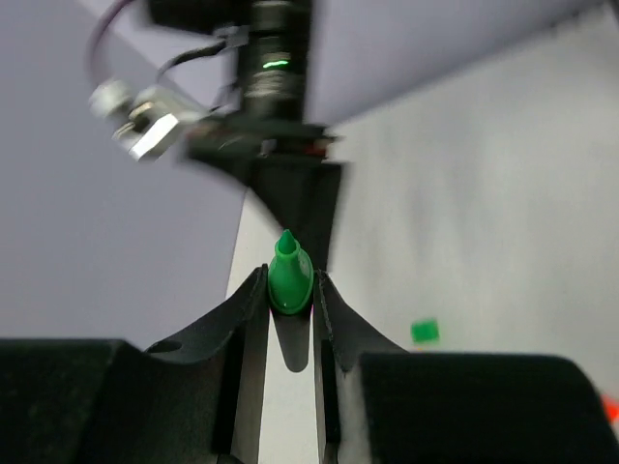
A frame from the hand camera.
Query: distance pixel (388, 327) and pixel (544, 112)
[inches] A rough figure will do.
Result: 14 inches
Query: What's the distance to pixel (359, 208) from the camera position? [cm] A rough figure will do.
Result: 64 centimeters
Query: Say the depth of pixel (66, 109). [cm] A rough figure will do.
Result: 57 centimeters
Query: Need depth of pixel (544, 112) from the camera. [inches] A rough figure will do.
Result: 21 inches
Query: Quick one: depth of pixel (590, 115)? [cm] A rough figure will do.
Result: 48 centimeters
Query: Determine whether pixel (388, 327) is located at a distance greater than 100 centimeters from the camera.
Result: No
